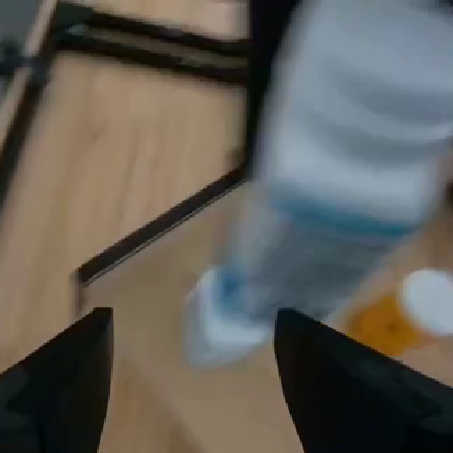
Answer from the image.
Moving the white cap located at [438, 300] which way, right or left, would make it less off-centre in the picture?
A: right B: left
B
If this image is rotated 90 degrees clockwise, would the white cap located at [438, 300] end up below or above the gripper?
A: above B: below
B
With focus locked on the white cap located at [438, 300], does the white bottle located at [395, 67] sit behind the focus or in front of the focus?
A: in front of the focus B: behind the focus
A
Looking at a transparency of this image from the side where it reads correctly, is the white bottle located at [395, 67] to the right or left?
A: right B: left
A
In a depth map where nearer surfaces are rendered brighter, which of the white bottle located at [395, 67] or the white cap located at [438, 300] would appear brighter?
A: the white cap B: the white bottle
B
